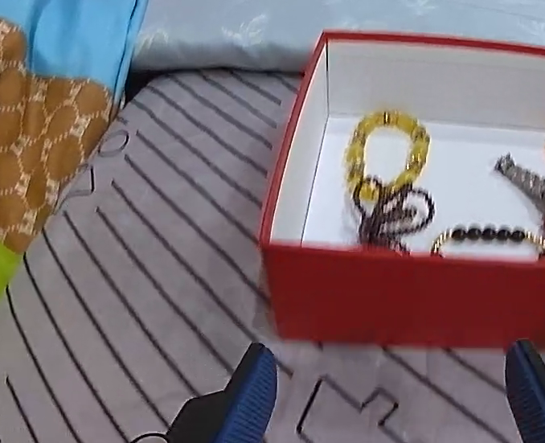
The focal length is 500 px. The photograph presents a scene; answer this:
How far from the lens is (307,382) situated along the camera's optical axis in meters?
0.20

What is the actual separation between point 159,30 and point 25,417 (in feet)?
1.00

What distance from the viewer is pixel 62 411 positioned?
0.20 m

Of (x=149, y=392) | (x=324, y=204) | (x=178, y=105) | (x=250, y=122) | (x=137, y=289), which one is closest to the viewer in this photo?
(x=149, y=392)

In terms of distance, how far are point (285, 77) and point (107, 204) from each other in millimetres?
168

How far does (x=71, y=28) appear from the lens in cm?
37.5

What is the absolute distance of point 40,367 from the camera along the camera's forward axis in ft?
0.71

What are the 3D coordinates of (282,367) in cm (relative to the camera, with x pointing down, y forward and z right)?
(6.3, 21.0, 0.3)

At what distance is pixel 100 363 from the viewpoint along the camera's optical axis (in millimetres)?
217

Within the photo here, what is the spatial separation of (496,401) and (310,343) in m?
0.09

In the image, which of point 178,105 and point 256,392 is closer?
point 256,392

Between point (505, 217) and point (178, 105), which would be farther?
point (178, 105)

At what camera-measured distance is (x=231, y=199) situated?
0.937ft

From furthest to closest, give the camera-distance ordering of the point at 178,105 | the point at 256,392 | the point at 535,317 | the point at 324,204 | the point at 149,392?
1. the point at 178,105
2. the point at 324,204
3. the point at 149,392
4. the point at 535,317
5. the point at 256,392

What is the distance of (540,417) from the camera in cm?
8.0

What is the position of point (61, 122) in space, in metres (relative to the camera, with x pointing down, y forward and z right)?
(-0.073, 0.350, -0.164)

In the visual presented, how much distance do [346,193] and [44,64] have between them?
0.28m

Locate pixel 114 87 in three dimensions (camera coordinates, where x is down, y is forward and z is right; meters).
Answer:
(-0.105, 0.376, -0.131)

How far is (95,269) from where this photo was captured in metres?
0.26

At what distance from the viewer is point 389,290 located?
0.18 m

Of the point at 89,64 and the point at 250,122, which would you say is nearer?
the point at 250,122

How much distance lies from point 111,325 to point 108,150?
14.7 centimetres

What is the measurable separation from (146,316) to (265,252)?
0.09 meters
